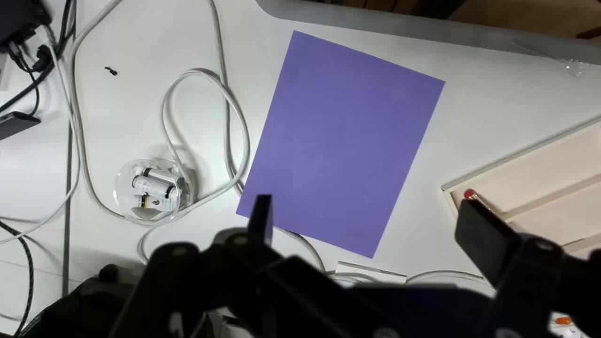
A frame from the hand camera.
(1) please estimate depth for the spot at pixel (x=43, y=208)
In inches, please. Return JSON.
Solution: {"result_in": 27.3}
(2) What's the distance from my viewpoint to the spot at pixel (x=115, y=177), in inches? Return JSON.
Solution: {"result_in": 25.9}
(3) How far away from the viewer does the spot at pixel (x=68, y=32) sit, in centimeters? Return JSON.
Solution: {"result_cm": 61.1}
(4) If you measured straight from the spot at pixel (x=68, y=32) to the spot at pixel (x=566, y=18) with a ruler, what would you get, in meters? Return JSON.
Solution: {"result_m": 0.822}
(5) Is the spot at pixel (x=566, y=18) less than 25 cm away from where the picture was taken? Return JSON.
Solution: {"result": false}
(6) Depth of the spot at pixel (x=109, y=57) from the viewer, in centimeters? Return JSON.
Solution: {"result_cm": 61.2}
